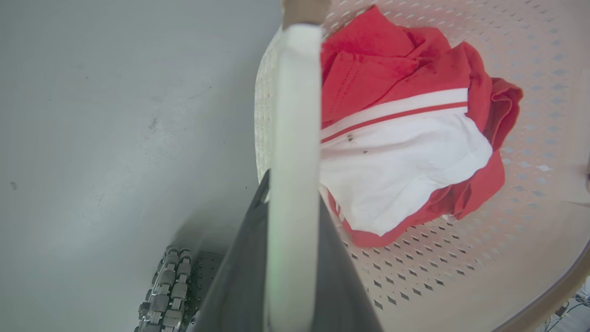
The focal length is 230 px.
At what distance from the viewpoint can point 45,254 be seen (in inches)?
15.59

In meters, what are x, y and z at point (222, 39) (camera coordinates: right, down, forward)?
(-0.125, -0.210, 0.395)

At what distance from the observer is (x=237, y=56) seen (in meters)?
0.406

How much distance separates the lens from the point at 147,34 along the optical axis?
1.189ft

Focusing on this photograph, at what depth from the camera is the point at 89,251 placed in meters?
0.418

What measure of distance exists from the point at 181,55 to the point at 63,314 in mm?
567

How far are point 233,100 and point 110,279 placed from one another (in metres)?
0.438

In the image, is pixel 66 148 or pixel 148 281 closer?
pixel 66 148

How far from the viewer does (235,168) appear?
1.526 ft

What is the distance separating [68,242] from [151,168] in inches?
8.32

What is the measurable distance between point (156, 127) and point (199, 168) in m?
0.106

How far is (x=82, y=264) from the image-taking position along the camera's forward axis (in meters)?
0.420

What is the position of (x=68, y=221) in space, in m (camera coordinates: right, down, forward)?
(-0.412, 0.115, 0.395)

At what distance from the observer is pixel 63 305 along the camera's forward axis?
16.70 inches

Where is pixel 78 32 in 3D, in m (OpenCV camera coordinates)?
(-0.338, -0.200, 0.336)

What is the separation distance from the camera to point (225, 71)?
0.409 m

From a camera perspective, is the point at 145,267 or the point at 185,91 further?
the point at 145,267

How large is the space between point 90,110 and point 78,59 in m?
0.082

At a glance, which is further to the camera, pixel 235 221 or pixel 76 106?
pixel 235 221

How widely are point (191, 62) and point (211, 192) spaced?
249 mm

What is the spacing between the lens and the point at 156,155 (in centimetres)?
41.2
